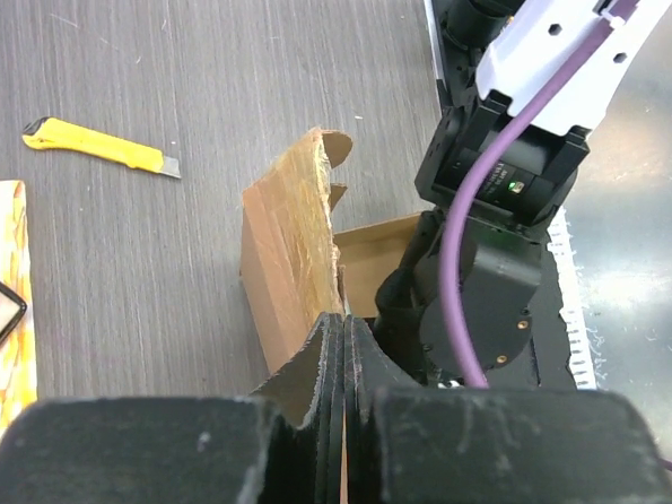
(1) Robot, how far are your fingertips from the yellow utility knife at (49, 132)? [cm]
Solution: roughly 42.0 centimetres
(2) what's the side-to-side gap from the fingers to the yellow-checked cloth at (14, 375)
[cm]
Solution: Roughly 29.2 centimetres left for the yellow-checked cloth.
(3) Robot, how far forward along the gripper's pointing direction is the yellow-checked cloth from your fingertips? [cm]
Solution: It's 9.6 centimetres.
